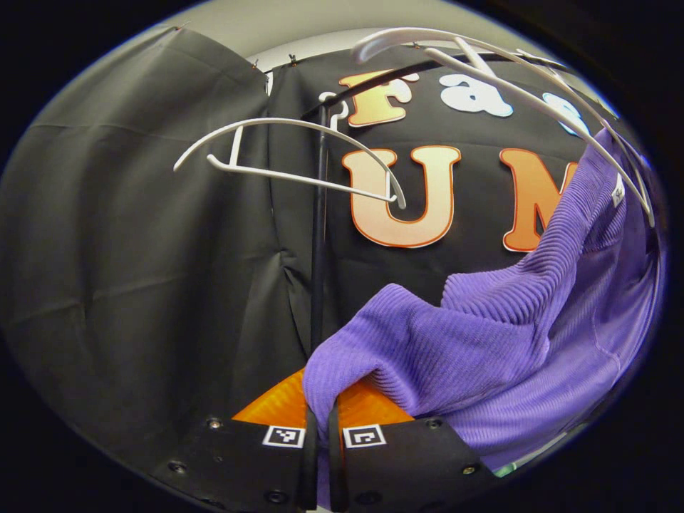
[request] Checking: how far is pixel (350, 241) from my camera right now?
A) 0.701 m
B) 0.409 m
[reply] A
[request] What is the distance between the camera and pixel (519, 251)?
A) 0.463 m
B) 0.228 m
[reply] A
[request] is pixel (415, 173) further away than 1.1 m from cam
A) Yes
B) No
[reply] B
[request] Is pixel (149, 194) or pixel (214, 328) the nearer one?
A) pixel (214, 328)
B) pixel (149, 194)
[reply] B
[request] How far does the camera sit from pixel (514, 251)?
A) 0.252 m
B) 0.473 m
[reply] B
